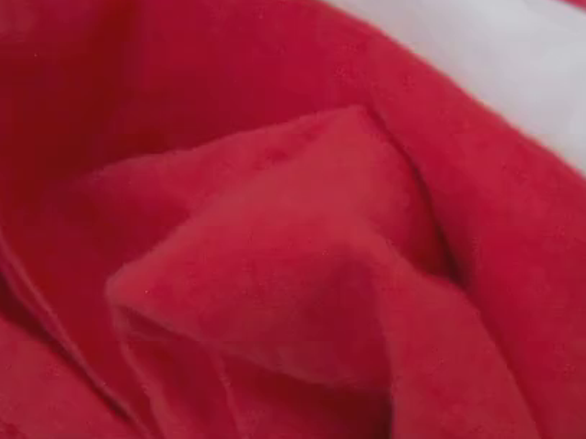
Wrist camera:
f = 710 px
point column 16, row 74 observed depth (millimetres): 138
point column 235, row 15 z distance from camera (millimetres): 127
point column 228, row 25 observed depth (millimetres): 128
depth at point column 6, row 238 (millimetres): 135
point column 131, row 169 observed depth (millimetres): 134
point column 269, row 53 camera range (millimetres): 125
